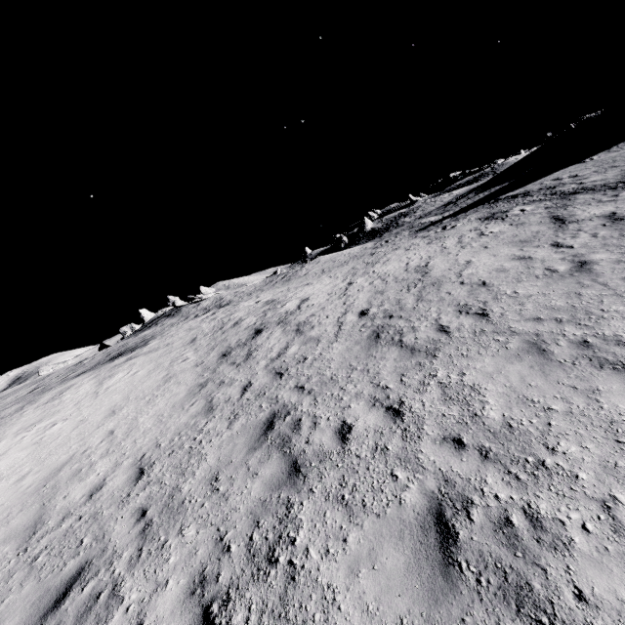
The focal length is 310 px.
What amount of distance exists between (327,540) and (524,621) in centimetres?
222

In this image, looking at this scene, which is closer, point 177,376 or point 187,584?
point 187,584

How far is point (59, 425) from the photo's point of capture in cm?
1057

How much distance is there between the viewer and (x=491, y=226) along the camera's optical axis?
54.9 feet

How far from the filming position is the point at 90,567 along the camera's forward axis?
5164 millimetres

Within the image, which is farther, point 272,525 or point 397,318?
point 397,318

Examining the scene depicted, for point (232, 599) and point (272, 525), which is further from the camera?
point (272, 525)

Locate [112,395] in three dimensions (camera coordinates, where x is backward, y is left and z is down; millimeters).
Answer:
(-11766, 7519, 3144)

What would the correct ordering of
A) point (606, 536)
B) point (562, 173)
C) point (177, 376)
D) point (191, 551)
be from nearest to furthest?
1. point (606, 536)
2. point (191, 551)
3. point (177, 376)
4. point (562, 173)

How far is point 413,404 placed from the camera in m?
6.08

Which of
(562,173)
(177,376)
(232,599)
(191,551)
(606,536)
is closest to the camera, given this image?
(606,536)

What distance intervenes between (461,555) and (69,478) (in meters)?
8.83

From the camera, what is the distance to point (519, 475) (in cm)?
410

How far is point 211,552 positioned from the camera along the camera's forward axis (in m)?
4.70

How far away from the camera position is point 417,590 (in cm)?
337

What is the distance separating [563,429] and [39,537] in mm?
9623

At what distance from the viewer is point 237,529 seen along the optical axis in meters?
4.89

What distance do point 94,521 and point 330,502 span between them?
4.93 meters

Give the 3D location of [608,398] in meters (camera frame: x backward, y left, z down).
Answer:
(-4.63, -4.39, 1.28)

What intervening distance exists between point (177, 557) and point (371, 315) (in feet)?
27.7

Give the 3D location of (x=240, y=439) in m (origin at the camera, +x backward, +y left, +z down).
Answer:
(-7.01, 1.61, 2.86)

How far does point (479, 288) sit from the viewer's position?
9.91 meters

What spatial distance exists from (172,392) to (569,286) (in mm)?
12106
